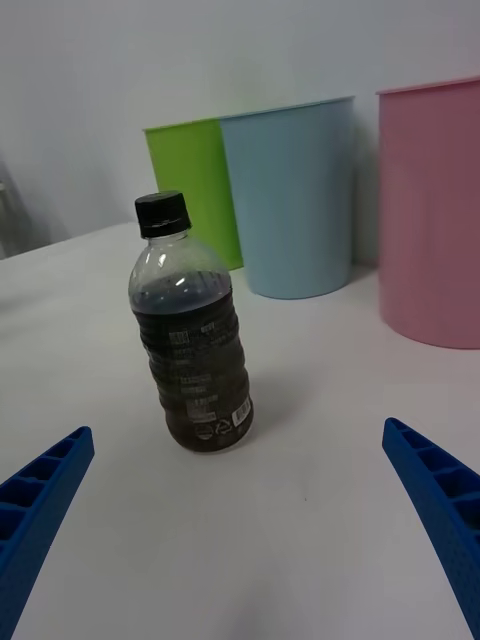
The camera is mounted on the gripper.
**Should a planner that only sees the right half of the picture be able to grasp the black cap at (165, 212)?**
no

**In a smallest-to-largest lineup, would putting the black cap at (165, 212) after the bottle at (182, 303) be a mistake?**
yes

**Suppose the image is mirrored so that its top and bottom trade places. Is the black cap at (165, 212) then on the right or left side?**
left

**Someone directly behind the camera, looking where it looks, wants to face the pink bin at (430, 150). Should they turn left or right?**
right

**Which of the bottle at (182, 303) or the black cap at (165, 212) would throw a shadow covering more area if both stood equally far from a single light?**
the bottle

